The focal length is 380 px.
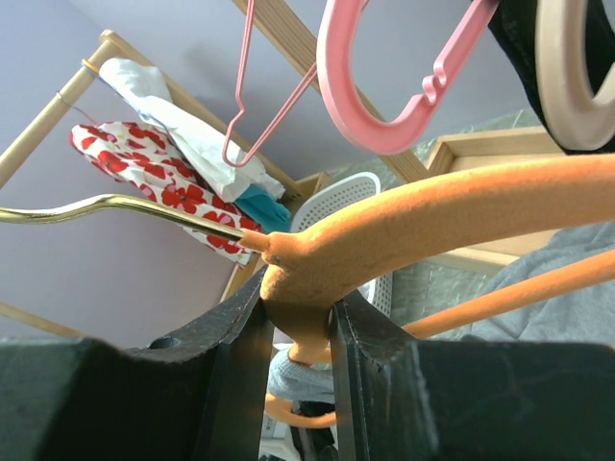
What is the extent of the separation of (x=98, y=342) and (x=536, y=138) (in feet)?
2.238

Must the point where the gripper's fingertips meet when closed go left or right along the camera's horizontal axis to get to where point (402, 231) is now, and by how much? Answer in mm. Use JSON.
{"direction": "right", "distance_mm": 26}

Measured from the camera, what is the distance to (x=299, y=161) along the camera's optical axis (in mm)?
1056

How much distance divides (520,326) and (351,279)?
467mm

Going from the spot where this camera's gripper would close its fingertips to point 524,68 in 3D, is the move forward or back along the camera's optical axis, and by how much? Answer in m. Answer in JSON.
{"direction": "forward", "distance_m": 0.138}

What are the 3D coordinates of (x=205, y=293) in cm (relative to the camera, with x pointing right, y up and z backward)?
(-27.5, -16.3, -94.8)

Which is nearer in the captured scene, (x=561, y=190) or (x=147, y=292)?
(x=561, y=190)

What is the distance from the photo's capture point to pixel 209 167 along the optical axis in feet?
2.014

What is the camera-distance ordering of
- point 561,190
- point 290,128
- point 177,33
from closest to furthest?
point 561,190 → point 177,33 → point 290,128

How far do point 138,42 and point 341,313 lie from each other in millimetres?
1007

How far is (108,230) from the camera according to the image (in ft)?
2.629

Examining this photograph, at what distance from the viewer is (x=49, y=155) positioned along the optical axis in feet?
2.317

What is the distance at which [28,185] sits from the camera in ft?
2.246

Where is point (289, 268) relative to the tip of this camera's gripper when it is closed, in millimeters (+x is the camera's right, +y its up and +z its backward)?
(-1, 8, 49)

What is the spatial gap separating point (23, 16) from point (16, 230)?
0.424 metres

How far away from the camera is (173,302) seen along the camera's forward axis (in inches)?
34.94

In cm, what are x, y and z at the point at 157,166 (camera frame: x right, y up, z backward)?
(-25.4, 10.0, -60.8)

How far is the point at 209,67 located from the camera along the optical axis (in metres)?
0.874

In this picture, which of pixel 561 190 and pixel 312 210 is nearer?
pixel 561 190

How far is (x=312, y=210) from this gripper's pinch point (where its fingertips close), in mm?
705

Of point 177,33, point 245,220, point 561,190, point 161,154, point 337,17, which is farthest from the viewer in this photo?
point 177,33

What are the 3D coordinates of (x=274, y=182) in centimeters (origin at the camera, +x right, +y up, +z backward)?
(-7.8, 8.8, -73.2)

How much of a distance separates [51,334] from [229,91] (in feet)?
2.083

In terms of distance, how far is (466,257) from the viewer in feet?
1.793

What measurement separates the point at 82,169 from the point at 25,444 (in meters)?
0.861

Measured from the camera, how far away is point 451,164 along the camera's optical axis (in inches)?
28.38

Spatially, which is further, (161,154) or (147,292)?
(147,292)
